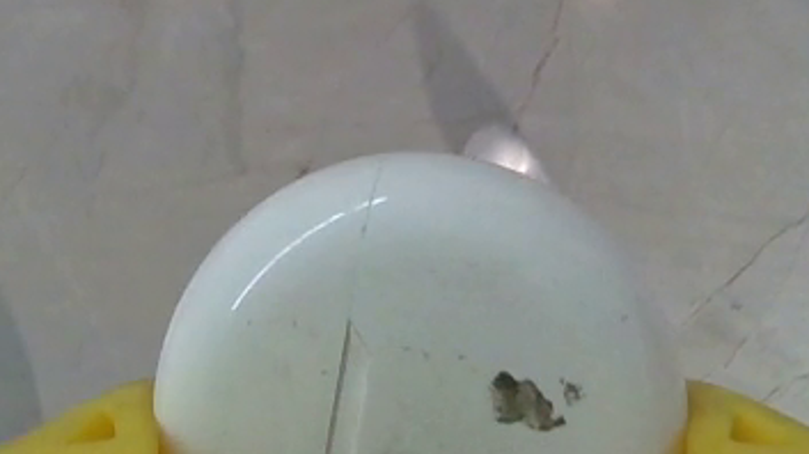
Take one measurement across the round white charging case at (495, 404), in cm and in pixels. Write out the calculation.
Physical size ≈ 4.6 cm
Edges: (156, 404), (684, 404)
Apparent size = 684 − 156 = 528 px
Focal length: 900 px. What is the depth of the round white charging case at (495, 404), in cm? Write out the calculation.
Depth = focal length × physical size / apparent size = 900 × 4.6 / 528 = 7.8 cm
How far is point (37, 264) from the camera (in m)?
0.233
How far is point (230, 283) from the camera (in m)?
0.079
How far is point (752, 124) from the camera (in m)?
0.217
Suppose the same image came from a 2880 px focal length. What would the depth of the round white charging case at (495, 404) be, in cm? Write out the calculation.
Depth = focal length × physical size / apparent size = 2880 × 4.6 / 528 = 25.1 cm
